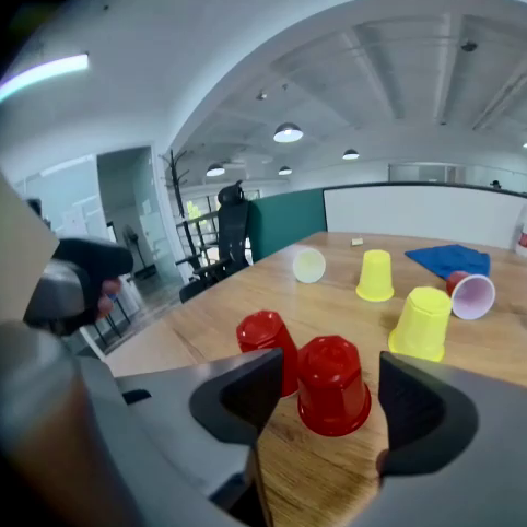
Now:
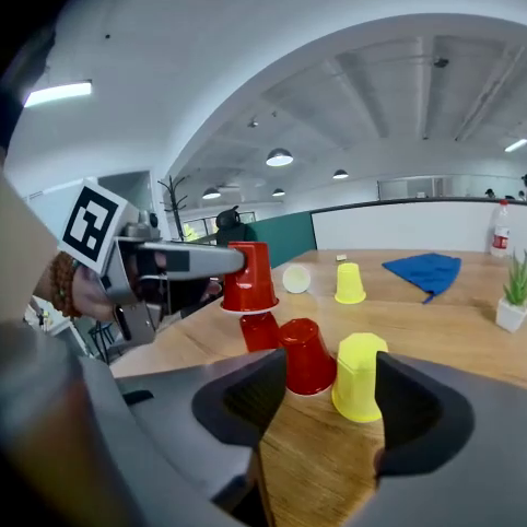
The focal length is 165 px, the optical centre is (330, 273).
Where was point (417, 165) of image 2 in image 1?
[431, 151]
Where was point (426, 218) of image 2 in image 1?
[452, 205]
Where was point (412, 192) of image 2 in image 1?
[424, 179]
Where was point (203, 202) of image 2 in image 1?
[207, 179]
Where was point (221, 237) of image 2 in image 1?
[223, 214]
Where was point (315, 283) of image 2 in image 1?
[330, 272]
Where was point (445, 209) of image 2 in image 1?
[473, 198]
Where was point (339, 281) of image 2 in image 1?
[364, 272]
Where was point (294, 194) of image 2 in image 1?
[302, 172]
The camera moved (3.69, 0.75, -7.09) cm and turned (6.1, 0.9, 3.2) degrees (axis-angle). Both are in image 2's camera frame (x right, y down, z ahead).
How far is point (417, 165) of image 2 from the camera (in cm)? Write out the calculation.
Same point in image 1: (431, 151)
Lens distortion: too large to triangulate
Estimated depth ≈ 414.4 cm
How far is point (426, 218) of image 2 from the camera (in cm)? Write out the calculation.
Same point in image 1: (452, 205)
Lens distortion: too large to triangulate
Estimated depth ≈ 63.3 cm
